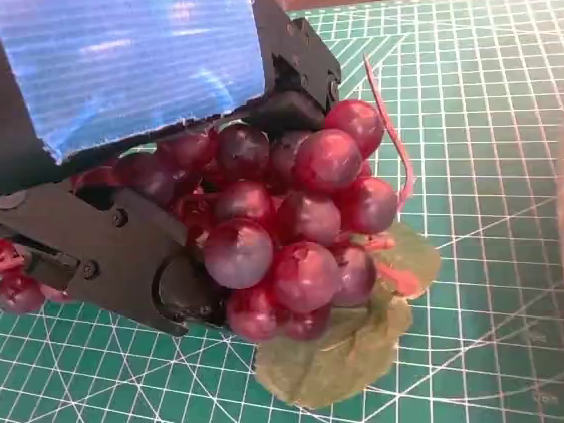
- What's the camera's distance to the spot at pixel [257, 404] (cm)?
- 12.1 cm.
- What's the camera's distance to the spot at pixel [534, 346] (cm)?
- 11.7 cm.
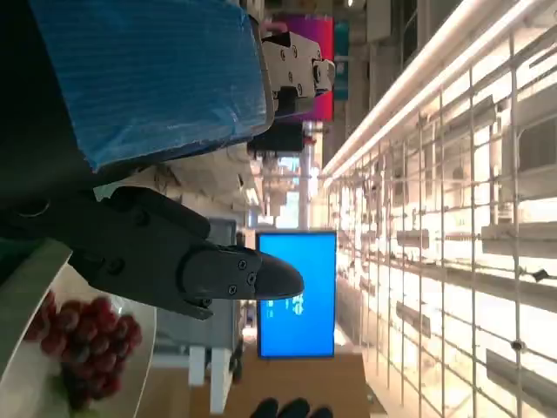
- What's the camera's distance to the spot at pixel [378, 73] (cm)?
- 485.5 cm.
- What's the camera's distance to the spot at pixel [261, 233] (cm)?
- 150.9 cm.
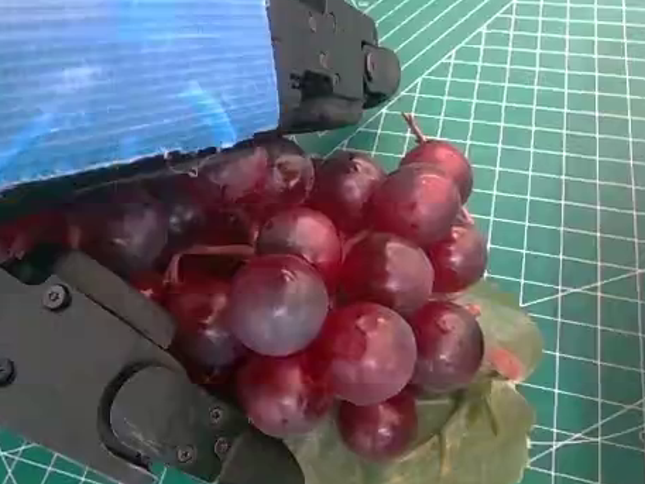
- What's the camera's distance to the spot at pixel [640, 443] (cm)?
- 12.2 cm.
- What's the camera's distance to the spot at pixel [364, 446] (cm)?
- 10.8 cm.
